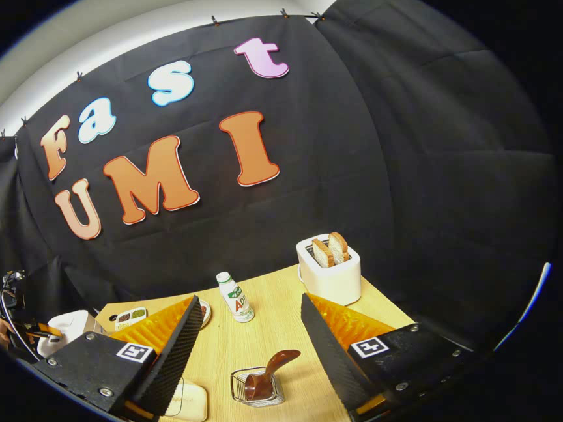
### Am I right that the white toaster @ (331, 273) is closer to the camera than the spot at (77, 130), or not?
Yes.

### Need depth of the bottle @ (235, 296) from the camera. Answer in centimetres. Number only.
49.6

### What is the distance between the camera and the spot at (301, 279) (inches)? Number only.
27.0

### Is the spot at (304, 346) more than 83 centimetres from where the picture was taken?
No.

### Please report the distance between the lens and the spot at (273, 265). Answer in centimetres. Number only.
87.9

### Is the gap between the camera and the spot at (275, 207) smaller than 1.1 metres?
Yes.

